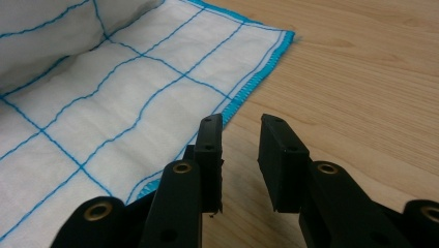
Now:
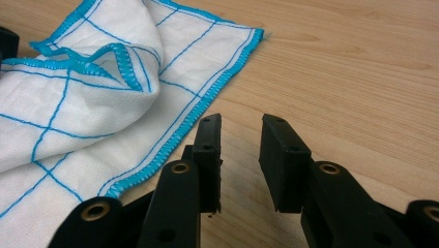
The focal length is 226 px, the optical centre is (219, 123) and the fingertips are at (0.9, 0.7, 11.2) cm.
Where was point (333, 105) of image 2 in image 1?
[370, 116]
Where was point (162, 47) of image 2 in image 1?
[190, 45]
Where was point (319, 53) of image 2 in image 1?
[354, 60]
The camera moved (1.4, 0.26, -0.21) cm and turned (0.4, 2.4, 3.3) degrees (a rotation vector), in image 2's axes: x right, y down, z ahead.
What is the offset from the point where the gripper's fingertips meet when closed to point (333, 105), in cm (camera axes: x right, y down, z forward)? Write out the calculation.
Same point in image 1: (370, 116)
Lens distortion: small
Corrected for the turn = (370, 116) rotated by (-0.4, -2.4, -3.3) degrees = (356, 110)
Disparity in x = 356 - 333 = 23 px
Pixels from centre = 356 - 219 = 137 px
Depth = (focal length * move right - pixels from centre * move ahead) / disparity = (226 * 1.4 - 137 * (-0.21)) / 23 = (316.4 - (-28.77)) / 23 = 345.17 / 23 = 15.0 cm
Right of the camera = (x - centre x) * depth / focal length = (333 - 219) * 15.0 / 226 = 7.6 cm
Down from the camera = (y - centre y) * depth / focal length = (105 - 123) * 15.0 / 226 = -1.2 cm
From the fingertips = (right, down, depth) - fingertips = (7.6, -1.2, 15.0) - (0.9, 0.7, 11.2) = (6.7, -1.9, 3.8) cm
Between the fingers? no
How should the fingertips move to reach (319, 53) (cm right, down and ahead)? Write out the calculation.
Same point in image 1: (354, 60)
Lens distortion: small
Corrected for the turn = (354, 60) rotated by (-0.4, -2.4, -3.3) degrees = (338, 56)
Disparity in x = 338 - 319 = 19 px
Pixels from centre = 338 - 219 = 119 px
Depth = (focal length * move right - pixels from centre * move ahead) / disparity = (226 * 1.4 - 119 * (-0.21)) / 19 = (316.4 - (-24.99)) / 19 = 341.39 / 19 = 18.0 cm
Right of the camera = (x - centre x) * depth / focal length = (319 - 219) * 18.0 / 226 = 8.0 cm
Down from the camera = (y - centre y) * depth / focal length = (53 - 123) * 18.0 / 226 = -5.6 cm
From the fingertips = (right, down, depth) - fingertips = (8.0, -5.6, 18.0) - (0.9, 0.7, 11.2) = (7.1, -6.3, 6.8) cm
Between the fingers? no
